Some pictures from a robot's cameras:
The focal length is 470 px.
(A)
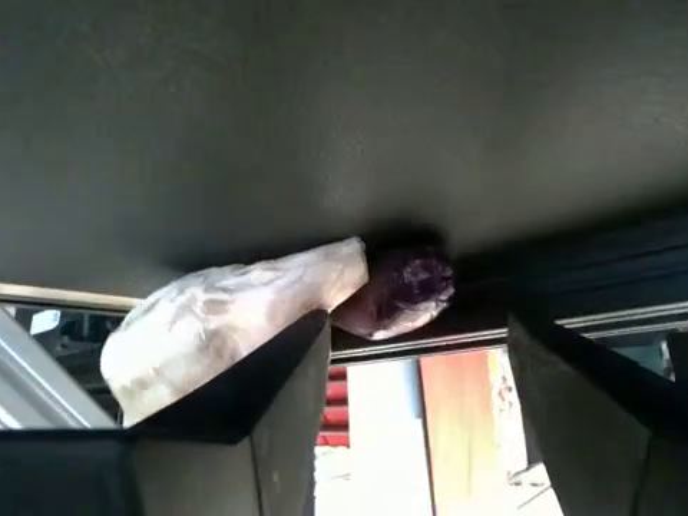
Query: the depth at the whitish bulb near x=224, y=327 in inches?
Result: 4.6
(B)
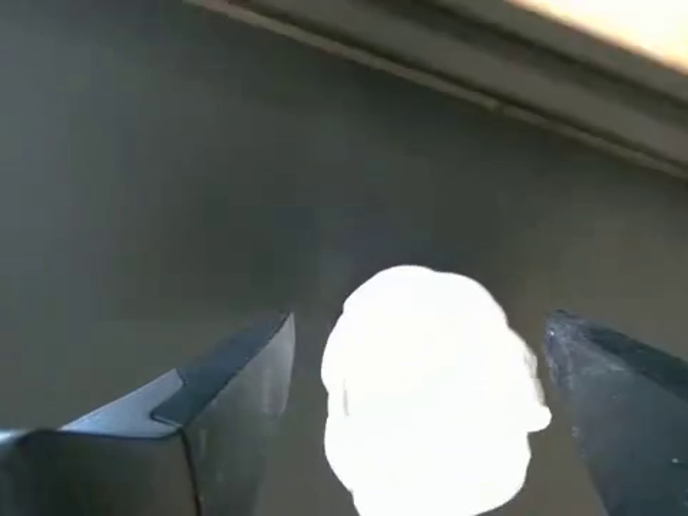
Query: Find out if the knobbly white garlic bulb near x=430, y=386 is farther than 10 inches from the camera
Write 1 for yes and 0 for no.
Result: 0
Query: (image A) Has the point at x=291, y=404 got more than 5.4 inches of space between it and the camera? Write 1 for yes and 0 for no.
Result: 0
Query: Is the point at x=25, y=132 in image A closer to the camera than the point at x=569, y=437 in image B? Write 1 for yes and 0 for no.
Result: 1
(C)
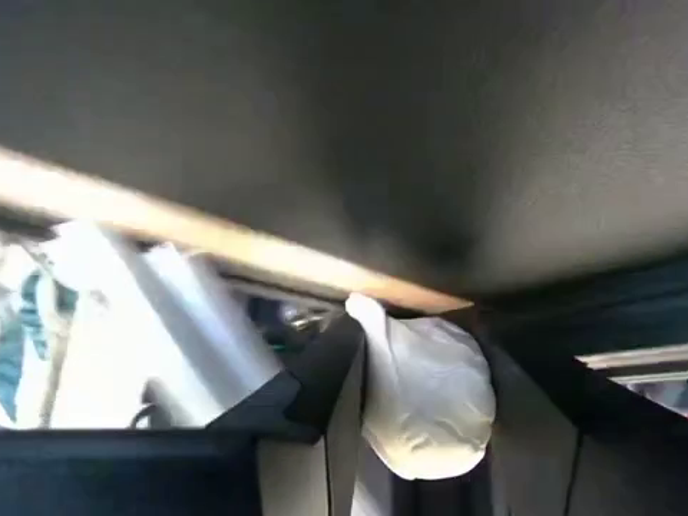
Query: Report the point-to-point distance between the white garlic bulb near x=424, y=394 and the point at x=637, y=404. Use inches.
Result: 1.6
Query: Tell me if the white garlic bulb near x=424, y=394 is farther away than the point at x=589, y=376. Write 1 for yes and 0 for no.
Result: 1
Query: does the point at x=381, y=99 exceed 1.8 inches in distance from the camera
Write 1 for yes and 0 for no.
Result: 1
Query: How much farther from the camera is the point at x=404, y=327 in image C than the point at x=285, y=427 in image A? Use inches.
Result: 1.0
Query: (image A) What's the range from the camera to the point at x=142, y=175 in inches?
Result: 3.7
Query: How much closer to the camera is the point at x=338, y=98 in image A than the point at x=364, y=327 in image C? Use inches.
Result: 1.0
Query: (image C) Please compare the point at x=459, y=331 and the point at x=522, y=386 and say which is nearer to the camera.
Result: point at x=522, y=386
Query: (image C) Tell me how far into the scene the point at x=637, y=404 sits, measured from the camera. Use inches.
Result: 2.4
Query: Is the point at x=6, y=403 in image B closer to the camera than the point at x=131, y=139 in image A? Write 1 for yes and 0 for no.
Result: 0
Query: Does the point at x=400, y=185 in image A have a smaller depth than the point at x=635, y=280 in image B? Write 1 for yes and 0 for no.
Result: 1
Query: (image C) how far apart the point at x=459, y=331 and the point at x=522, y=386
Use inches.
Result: 1.1
